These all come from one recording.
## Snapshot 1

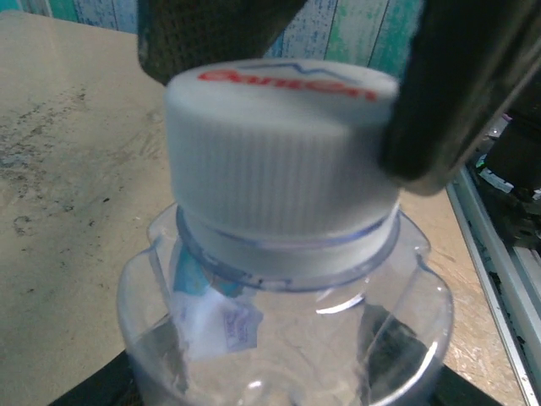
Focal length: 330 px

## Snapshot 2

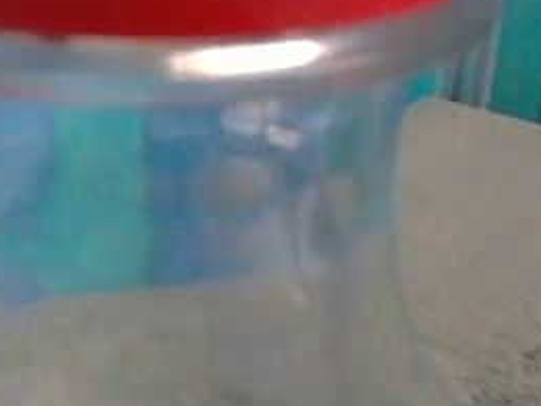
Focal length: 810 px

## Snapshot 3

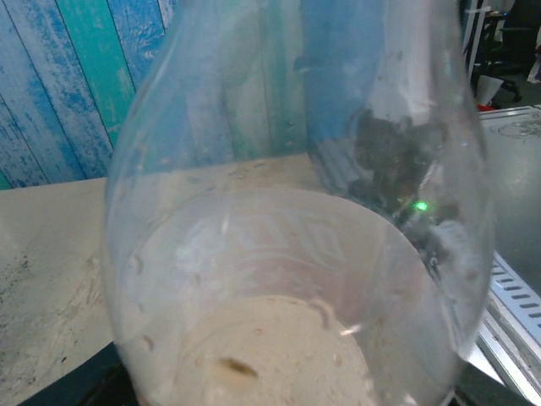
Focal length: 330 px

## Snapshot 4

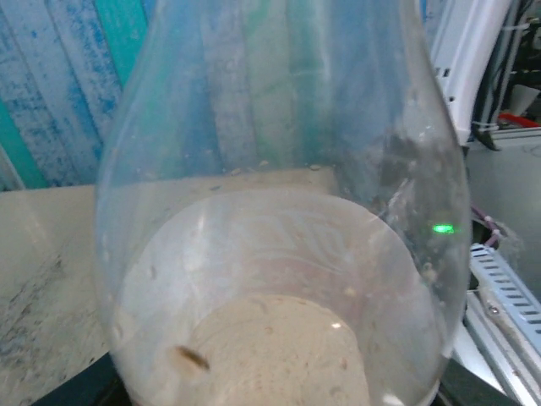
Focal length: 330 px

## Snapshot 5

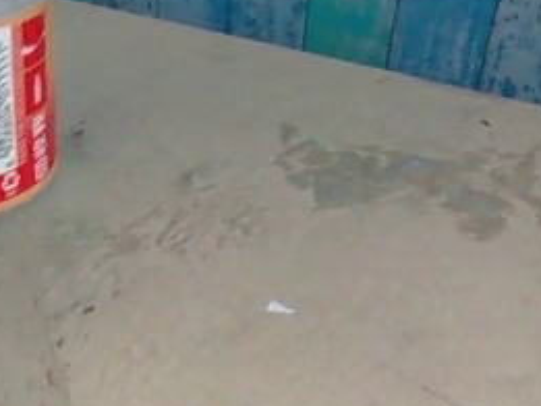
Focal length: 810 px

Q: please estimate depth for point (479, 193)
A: 52.3 centimeters or so.
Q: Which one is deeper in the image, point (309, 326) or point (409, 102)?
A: Point (409, 102) is the more distant one.
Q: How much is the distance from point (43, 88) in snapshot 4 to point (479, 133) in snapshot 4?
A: Around 86.2 centimeters, point to point.
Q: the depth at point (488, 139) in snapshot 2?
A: I'd say 66.8 centimeters.
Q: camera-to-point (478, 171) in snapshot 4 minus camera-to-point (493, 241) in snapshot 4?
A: It's 16.5 centimeters farther away.
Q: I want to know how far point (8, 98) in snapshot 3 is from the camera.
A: Depth: 60.8 centimeters.
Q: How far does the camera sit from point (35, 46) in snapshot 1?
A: Close to 47.8 centimeters.
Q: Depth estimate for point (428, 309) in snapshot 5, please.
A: 41.0 centimeters, roughly.
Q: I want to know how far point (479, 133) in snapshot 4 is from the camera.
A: 65.4 centimeters or so.
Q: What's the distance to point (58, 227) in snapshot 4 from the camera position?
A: Close to 54.6 centimeters.
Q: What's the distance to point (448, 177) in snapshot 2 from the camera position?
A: That's 59.7 centimeters.
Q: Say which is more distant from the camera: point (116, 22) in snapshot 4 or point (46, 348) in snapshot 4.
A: Point (116, 22) in snapshot 4 is the more distant one.
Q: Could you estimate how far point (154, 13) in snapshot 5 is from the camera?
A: Its depth is about 84.5 centimeters.
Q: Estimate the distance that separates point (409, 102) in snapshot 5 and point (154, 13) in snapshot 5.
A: Around 32.6 centimeters, point to point.
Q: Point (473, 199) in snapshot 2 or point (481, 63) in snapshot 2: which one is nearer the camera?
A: Point (473, 199) in snapshot 2 is nearer the lens.
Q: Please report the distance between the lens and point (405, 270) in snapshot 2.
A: Somewhere near 47.3 centimeters.
